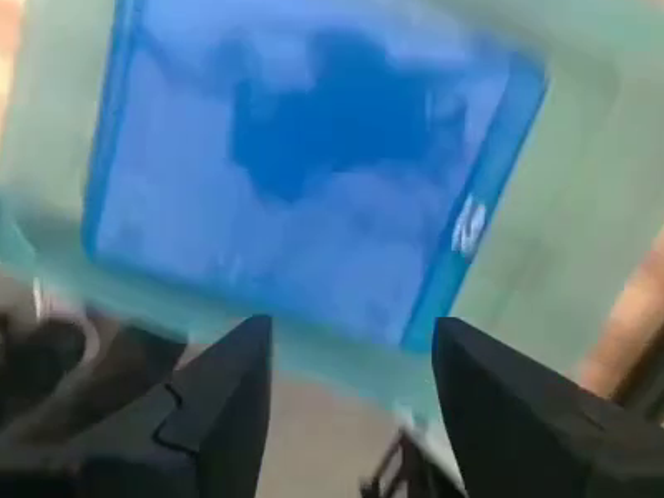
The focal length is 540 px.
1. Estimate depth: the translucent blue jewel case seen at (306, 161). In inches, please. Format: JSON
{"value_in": 9.6}
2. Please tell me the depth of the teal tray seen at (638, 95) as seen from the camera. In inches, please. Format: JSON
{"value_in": 10.1}
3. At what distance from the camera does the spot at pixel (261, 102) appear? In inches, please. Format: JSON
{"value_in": 9.3}
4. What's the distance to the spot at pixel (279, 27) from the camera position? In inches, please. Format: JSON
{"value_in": 9.1}
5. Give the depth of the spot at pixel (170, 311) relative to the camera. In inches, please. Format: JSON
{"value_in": 9.3}
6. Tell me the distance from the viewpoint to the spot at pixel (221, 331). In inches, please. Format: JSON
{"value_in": 9.2}
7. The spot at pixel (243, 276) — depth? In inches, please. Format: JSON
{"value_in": 9.9}
